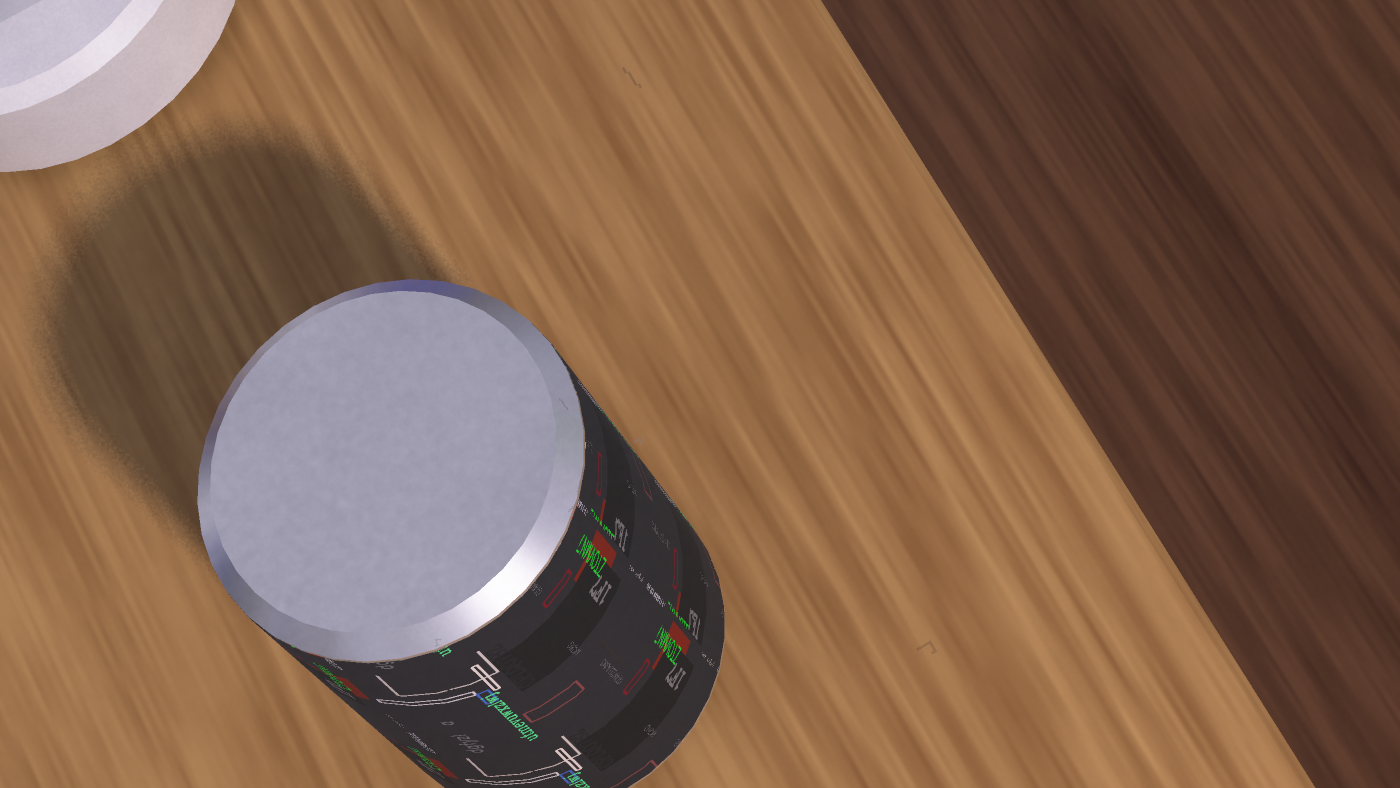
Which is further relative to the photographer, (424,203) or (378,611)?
(424,203)

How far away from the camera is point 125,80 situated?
2.853ft

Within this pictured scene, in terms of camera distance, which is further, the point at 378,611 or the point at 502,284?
the point at 502,284

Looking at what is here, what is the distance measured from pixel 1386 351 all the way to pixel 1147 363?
0.089m

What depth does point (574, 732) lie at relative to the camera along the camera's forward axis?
30.02 inches

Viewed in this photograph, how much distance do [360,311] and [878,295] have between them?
139mm

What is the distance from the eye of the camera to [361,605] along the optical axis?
70.9 cm

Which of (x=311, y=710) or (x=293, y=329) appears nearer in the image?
(x=293, y=329)

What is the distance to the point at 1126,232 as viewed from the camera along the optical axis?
1.510m

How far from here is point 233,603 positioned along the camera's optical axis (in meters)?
0.840

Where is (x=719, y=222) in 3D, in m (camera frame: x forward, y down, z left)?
(0.844, -0.036, -0.004)

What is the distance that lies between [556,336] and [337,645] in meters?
0.150

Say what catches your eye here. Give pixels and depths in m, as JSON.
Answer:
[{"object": "can", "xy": [461, 542], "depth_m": 0.709}]

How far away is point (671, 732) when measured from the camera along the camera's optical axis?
0.791 metres

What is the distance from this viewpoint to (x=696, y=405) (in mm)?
829

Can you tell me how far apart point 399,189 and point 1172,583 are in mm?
195

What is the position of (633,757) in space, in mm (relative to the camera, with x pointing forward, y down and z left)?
(786, 72, 13)

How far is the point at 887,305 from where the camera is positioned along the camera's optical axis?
0.826m
